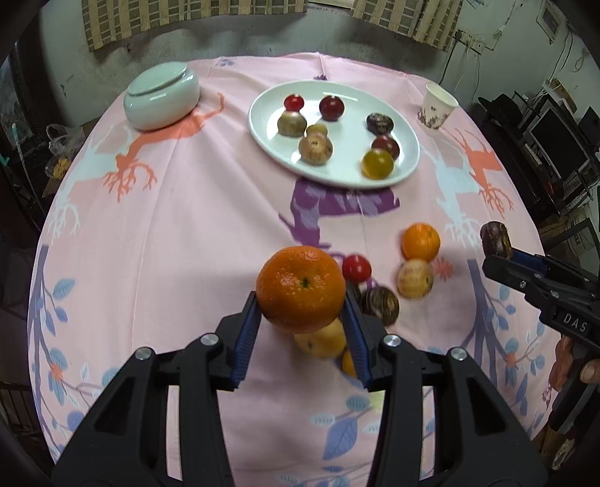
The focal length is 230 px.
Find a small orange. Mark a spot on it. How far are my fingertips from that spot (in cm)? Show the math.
Where the fingertips would meet: pixel (299, 298), depth ≈ 13.1 cm
Small orange: pixel (300, 284), depth ≈ 9.9 cm
Ahead = object depth - fingertip depth = 9.9 - 13.1 = -3.2 cm
Right of the fingertips ≈ 0.1 cm
Down from the fingertips ≈ -1.5 cm
Straight-line distance = √(ahead² + right² + down²) = √((-3.2)² + 0.1² + (-1.5)²) = 3.5 cm
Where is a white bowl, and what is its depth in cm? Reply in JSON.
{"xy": [165, 92], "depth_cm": 25.0}
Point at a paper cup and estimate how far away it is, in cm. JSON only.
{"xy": [440, 103], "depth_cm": 30.6}
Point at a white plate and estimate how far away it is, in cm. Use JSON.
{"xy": [351, 137], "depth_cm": 32.1}
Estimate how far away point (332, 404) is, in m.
0.172
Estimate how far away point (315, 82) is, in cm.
34.8
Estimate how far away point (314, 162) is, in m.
0.268
